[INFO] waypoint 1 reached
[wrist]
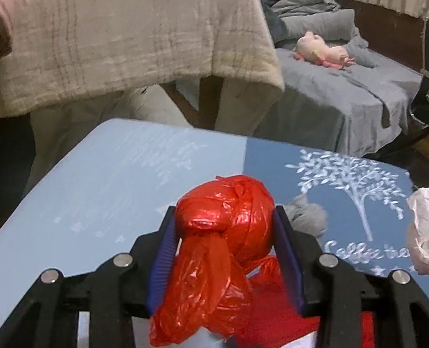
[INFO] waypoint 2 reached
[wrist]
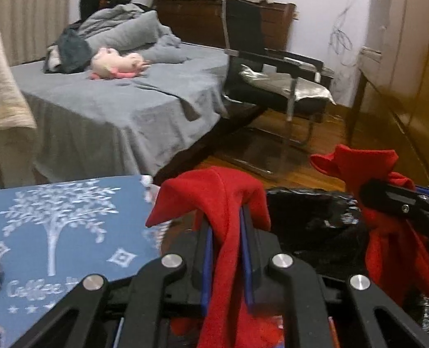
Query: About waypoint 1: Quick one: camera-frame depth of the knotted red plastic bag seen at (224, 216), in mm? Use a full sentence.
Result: Seen from the camera, the knotted red plastic bag seen at (224, 216) lies at a depth of 107 millimetres.
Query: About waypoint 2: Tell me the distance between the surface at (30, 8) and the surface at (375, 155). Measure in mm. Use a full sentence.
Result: In the real scene, the surface at (30, 8) and the surface at (375, 155) are separated by 2928 millimetres, point to point.
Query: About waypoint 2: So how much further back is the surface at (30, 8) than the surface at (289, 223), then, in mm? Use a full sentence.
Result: Compared with the surface at (289, 223), the surface at (30, 8) is farther from the lens by 1219 millimetres.
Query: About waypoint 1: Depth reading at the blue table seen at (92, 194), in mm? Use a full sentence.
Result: The blue table seen at (92, 194) is at a depth of 300 millimetres.
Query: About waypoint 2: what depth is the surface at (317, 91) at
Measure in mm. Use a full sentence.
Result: The camera's distance to the surface at (317, 91) comes out to 1192 millimetres.
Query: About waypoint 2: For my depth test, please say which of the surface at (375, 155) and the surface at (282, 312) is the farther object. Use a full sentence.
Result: Between the surface at (375, 155) and the surface at (282, 312), the object deeper in the scene is the surface at (375, 155).
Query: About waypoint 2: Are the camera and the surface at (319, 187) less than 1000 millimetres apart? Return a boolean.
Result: false
